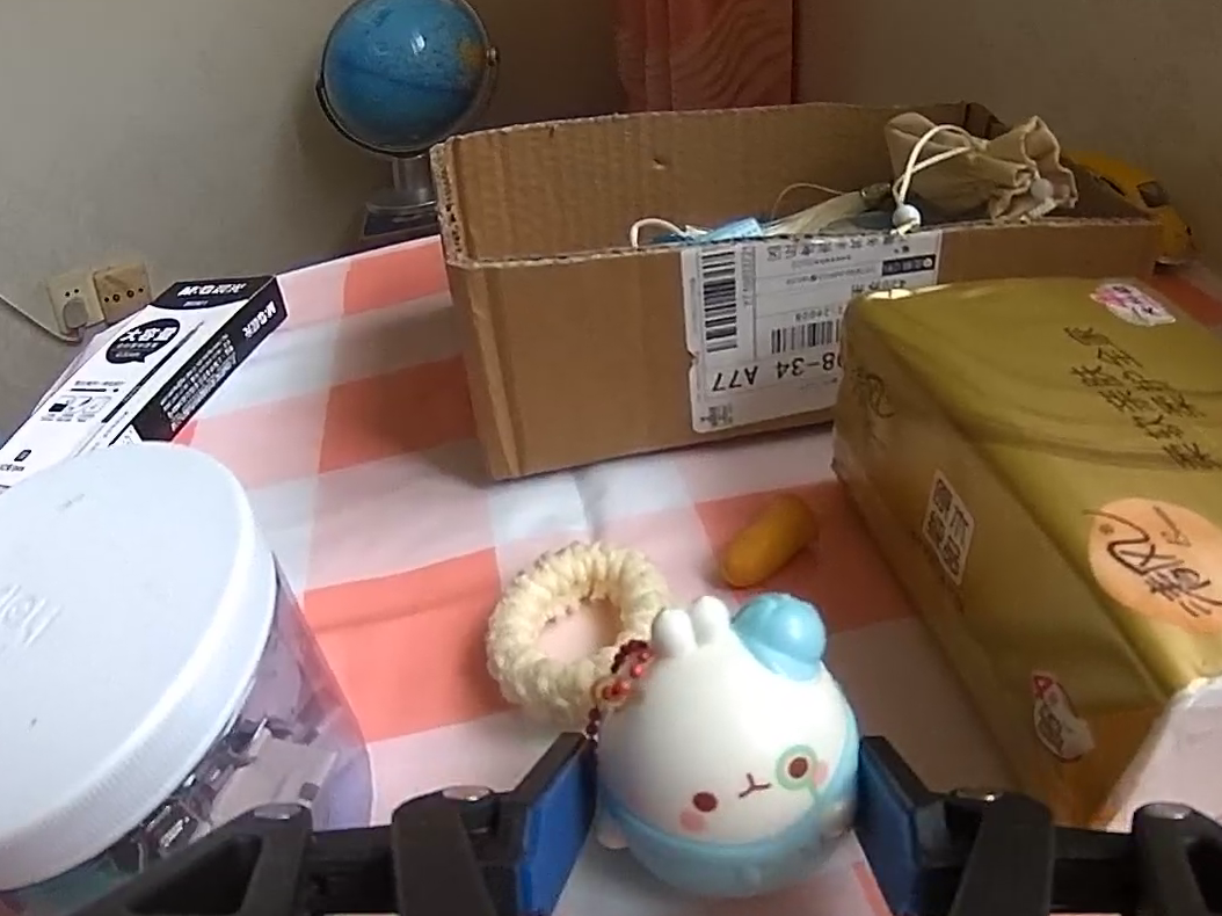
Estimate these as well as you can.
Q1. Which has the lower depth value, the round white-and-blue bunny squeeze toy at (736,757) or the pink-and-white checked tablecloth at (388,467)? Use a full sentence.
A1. Measured from the camera, the closer of the round white-and-blue bunny squeeze toy at (736,757) and the pink-and-white checked tablecloth at (388,467) is the round white-and-blue bunny squeeze toy.

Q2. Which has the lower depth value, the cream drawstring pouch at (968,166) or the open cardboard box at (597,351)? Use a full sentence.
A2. Measured from the camera, the closer of the cream drawstring pouch at (968,166) and the open cardboard box at (597,351) is the open cardboard box.

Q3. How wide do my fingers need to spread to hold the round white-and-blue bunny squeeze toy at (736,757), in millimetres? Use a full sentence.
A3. The round white-and-blue bunny squeeze toy at (736,757) measures 40 mm across.

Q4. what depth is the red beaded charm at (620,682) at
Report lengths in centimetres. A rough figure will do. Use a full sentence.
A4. Seen from the camera, the red beaded charm at (620,682) lies at a depth of 13 cm.

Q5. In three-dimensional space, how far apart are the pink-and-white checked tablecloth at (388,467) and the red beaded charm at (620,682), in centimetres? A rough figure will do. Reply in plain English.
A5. Straight-line distance, the pink-and-white checked tablecloth at (388,467) to the red beaded charm at (620,682): 16 cm.

